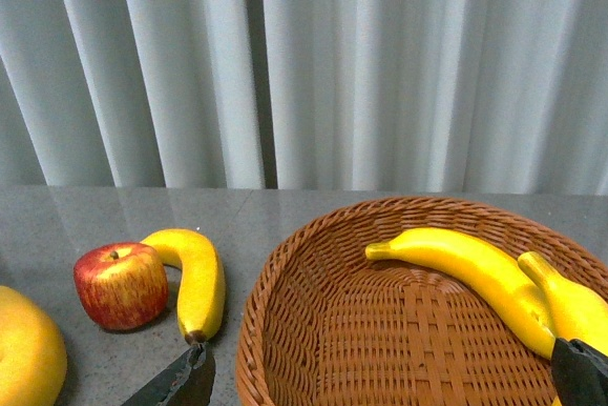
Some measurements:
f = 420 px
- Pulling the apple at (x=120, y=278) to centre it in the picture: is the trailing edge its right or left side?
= left
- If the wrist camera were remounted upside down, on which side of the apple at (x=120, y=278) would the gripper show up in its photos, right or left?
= left
